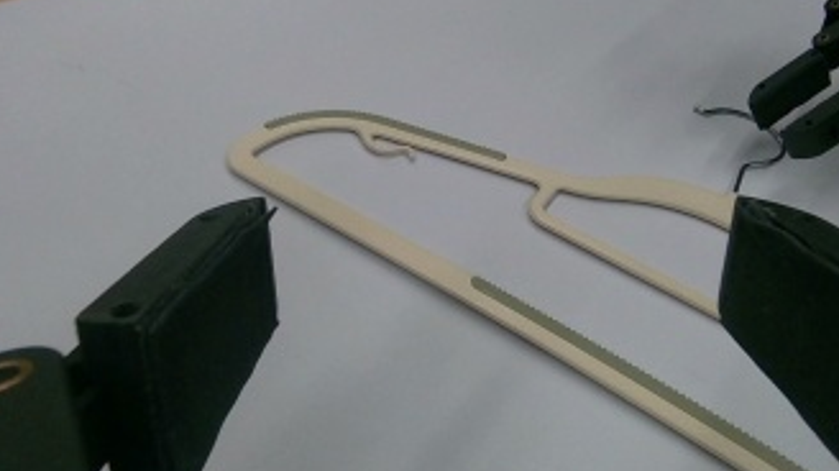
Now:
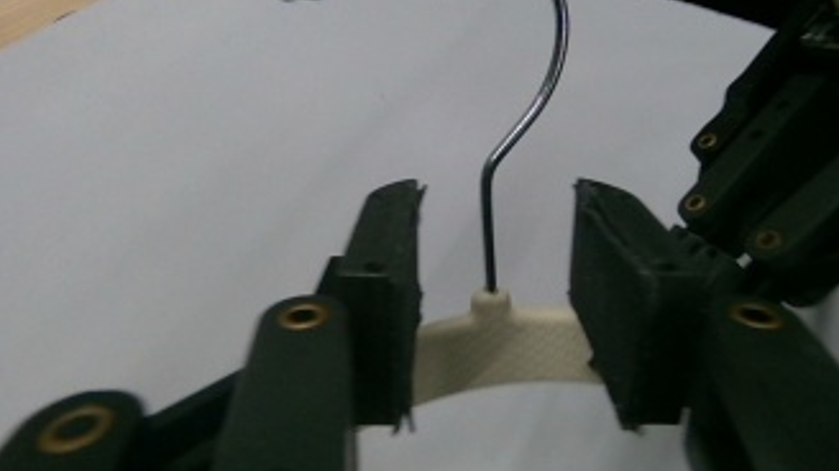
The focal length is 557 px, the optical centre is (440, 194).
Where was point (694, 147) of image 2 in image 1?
moved
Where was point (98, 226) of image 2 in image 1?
[277, 60]
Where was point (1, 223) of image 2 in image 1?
[203, 49]
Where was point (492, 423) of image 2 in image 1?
[601, 227]
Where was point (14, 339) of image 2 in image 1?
[213, 117]
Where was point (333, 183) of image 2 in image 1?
[469, 60]
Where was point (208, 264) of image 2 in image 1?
[365, 95]
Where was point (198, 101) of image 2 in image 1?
out of view
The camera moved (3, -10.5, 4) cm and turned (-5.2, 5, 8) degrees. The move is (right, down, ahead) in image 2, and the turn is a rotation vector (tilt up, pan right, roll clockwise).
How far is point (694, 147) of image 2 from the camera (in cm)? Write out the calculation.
Match in image 1: it moved, so can't triangulate
Depth by eye ≈ 16.3 cm
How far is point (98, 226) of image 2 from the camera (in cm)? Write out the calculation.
Match in image 1: (277, 60)
Lens distortion: small
Without the rotation = (277, 60) rotated by (5.2, -5, -8) degrees = (196, 29)
Parallax in y = 29 - 226 = -197 px
Pixels from centre = 29 - 194 = -165 px
Depth = (focal length * move down - pixels from centre * move ahead) / parallax = (557 * (-10.5) - (-165) * 4) / (-197) = (-5848.5 - (-660)) / (-197) = -5188.5 / (-197) = 26.3 cm
